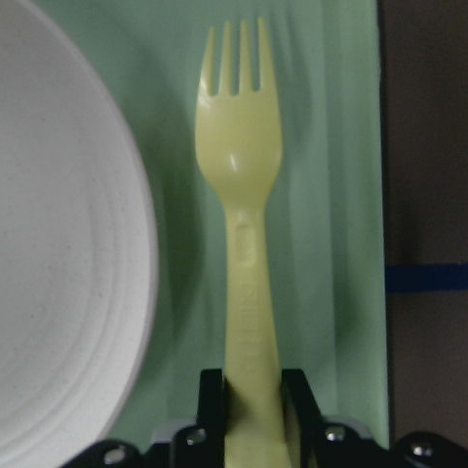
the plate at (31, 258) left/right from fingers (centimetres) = 8 to the left
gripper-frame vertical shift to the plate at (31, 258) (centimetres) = 5 up
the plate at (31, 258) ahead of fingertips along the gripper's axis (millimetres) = 6
